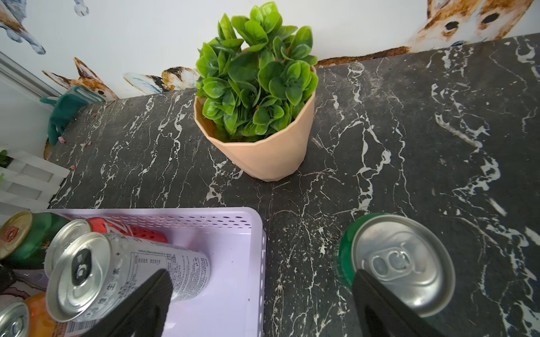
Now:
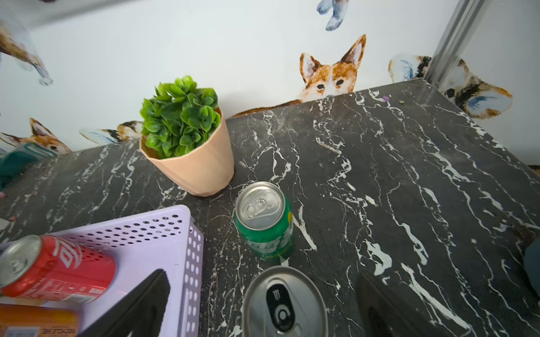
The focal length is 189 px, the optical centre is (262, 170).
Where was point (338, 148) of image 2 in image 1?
[477, 138]
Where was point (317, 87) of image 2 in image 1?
[446, 26]
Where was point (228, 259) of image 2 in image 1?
[297, 272]
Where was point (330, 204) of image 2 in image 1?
[457, 230]
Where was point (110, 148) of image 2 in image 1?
[155, 100]
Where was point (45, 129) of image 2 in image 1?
[90, 71]
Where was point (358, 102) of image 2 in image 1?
[521, 57]
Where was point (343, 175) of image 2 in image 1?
[484, 186]
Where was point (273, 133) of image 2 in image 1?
[363, 100]
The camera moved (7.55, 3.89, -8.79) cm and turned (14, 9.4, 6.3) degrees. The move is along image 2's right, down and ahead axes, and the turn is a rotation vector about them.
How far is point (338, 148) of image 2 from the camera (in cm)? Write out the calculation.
Same point in image 1: (477, 138)
Lens distortion: small
With the camera's turn undone = (477, 138) rotated by (-14, -9.4, -6.3) degrees = (412, 168)
Disparity in x = 412 - 338 = 74 px
Pixels from centre = 412 - 262 = 150 px
Depth = (focal length · move right - pixels from centre · move ahead) / disparity = (189 · 7.55 - 150 · (-8.79)) / 74 = (1426.95 - (-1318.5)) / 74 = 2745.45 / 74 = 37.1 cm
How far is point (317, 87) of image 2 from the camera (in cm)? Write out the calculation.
Same point in image 1: (446, 26)
Lens distortion: small, but non-square pixels can throw off triangulation
Depth by eye ≈ 48.1 cm
